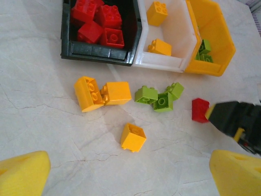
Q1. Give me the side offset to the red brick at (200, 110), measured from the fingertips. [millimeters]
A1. right: 153

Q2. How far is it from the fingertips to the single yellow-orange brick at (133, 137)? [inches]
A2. 6.4

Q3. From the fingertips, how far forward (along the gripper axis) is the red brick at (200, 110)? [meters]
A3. 0.225

